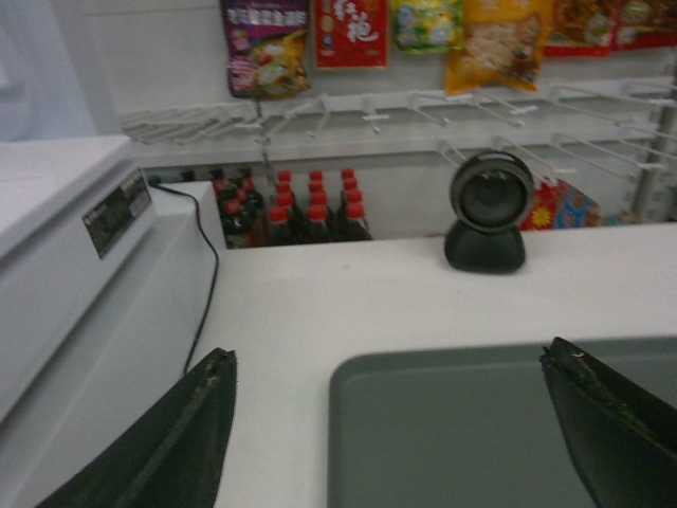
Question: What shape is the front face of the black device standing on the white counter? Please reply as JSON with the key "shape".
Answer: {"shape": "round"}

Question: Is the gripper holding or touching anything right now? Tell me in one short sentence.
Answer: The gripper isn't holding anything, as the space between its fingers is empty.

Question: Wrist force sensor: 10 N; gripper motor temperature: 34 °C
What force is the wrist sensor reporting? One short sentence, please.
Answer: The wrist force sensor reports 10 N.

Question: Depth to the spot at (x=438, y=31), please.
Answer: Around 82.5 centimeters

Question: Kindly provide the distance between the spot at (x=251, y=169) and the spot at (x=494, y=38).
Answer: Around 58.5 centimeters

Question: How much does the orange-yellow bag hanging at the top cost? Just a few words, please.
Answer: Can't tell from the photo.

